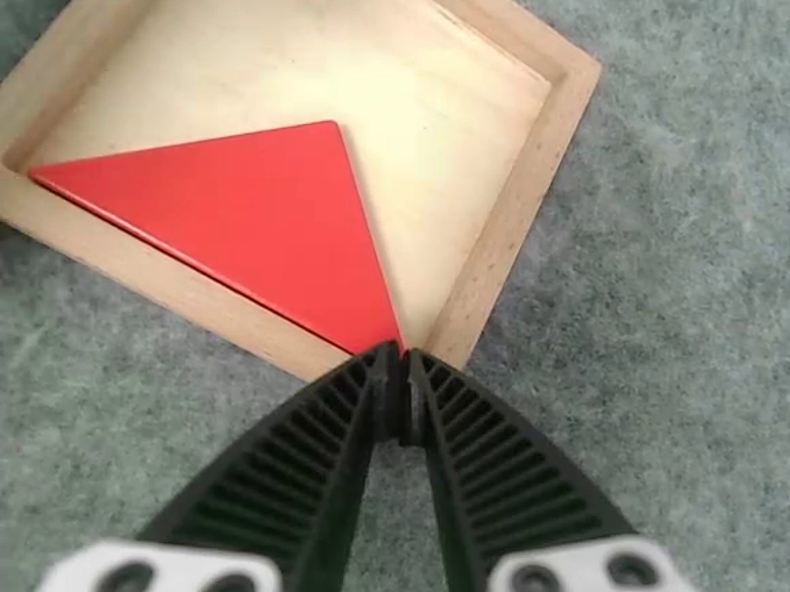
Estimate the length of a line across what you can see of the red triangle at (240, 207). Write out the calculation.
Real size ≈ 4.0 cm
Edge pixels: (205, 272), (283, 129)
Size in the image = √((283 - 205)² + (272 - 129)²) = 163 px
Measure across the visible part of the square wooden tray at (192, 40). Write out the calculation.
Real size ≈ 12.4 cm
Edge pixels: (70, 5), (521, 241)
Size in the image = √((521 - 70)² + (241 - 5)²) = 509 px
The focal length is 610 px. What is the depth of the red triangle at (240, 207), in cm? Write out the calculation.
Distance from the camera = focal length × real size / size in the image = 610 × 4.0 / 163 = 15.0 cm
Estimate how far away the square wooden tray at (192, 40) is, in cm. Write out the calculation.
Distance from the camera = focal length × real size / size in the image = 610 × 12.4 / 509 = 14.9 cm
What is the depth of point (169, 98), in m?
0.151
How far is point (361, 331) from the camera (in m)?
0.151
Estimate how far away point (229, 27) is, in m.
0.159
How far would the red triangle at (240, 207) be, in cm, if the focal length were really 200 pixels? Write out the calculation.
Distance from the camera = focal length × real size / size in the image = 200 × 4.0 / 163 = 4.9 cm
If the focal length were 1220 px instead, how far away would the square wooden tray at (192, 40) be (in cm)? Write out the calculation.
Distance from the camera = focal length × real size / size in the image = 1220 × 12.4 / 509 = 29.7 cm
